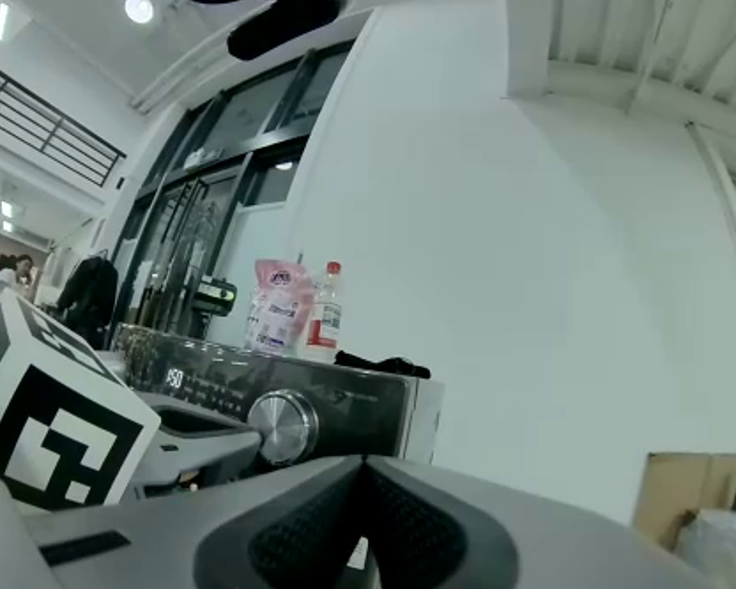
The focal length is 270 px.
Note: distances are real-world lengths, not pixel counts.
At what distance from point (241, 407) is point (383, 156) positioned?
1406 millimetres

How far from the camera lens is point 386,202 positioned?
4.085 feet

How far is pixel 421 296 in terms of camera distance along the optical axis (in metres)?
1.044

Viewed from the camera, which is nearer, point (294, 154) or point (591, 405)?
point (591, 405)

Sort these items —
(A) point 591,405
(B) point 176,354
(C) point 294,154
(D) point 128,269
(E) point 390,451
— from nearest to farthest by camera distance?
(E) point 390,451 < (B) point 176,354 < (A) point 591,405 < (C) point 294,154 < (D) point 128,269

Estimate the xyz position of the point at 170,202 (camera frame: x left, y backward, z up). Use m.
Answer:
(2.359, -2.786, 1.173)

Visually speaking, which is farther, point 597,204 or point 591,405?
point 597,204

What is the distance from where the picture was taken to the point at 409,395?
8.44 inches

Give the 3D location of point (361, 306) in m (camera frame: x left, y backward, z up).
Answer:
(0.026, -1.117, -0.051)

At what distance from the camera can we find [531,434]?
2.466 ft

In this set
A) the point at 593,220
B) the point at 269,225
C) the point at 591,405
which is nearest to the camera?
the point at 591,405

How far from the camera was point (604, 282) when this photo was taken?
82.2 centimetres

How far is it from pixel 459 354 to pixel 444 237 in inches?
19.00

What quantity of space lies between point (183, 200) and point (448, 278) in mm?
2944

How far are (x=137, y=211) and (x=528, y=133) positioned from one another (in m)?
4.754

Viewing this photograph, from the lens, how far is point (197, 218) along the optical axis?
237.9 cm

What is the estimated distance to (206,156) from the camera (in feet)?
8.463

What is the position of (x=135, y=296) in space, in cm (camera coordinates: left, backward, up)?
(255.9, -242.3, 5.7)

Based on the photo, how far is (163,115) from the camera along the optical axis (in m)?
3.486

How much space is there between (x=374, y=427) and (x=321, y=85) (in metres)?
3.530

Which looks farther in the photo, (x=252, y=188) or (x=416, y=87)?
(x=252, y=188)

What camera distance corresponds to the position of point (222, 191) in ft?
7.857

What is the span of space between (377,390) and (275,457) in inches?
4.29
